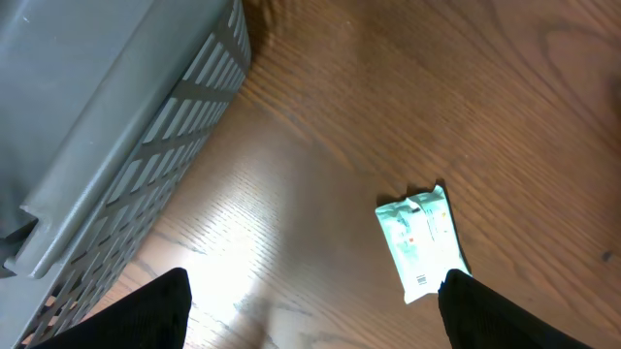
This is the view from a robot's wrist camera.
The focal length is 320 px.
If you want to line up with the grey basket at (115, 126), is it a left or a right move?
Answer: left
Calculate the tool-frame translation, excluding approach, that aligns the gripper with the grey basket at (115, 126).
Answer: left 69 mm, then up 39 mm
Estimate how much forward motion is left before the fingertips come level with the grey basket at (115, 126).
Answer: approx. 35 mm
